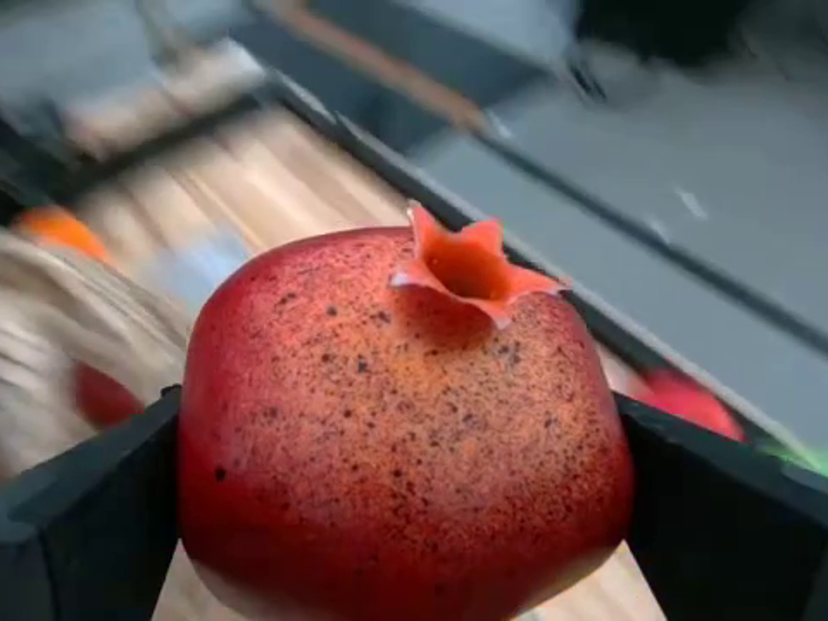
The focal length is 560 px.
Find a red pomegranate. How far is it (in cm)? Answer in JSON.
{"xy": [407, 459], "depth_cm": 7.4}
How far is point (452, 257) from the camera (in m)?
0.086
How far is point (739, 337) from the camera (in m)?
1.471
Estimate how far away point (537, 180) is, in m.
1.889
